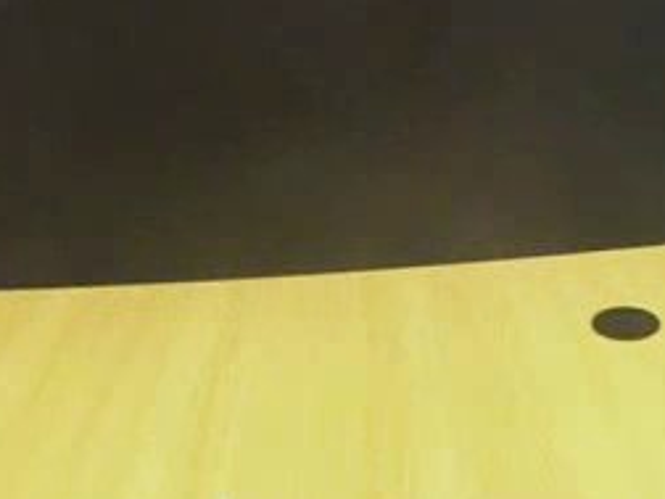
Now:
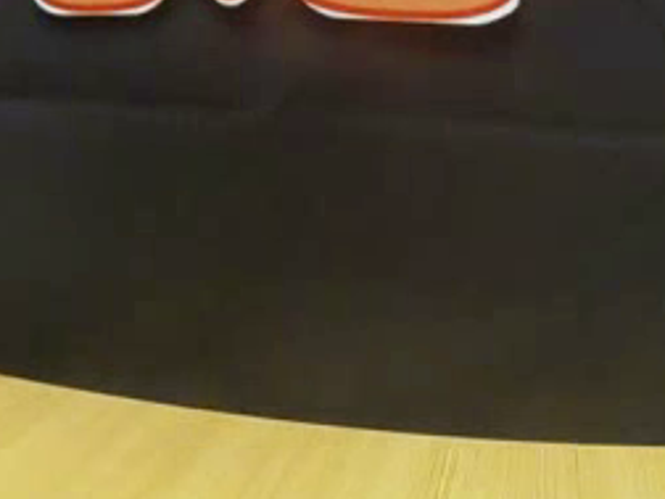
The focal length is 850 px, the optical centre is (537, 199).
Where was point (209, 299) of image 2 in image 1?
[5, 176]
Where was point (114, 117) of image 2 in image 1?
out of view
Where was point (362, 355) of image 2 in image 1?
[151, 207]
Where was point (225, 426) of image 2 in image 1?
[41, 301]
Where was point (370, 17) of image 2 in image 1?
out of view
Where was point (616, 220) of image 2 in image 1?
[361, 43]
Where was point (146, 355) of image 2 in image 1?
out of view
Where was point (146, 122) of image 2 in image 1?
out of view
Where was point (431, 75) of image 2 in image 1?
out of view
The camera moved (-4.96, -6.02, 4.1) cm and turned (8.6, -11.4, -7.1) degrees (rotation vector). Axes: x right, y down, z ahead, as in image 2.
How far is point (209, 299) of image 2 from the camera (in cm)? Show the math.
Same point in image 1: (5, 176)
Lens distortion: too large to triangulate
Estimated depth ≈ 62.6 cm
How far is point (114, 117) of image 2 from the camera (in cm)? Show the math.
Same point in image 1: out of view, so can't triangulate
Estimated depth ≈ 56.5 cm
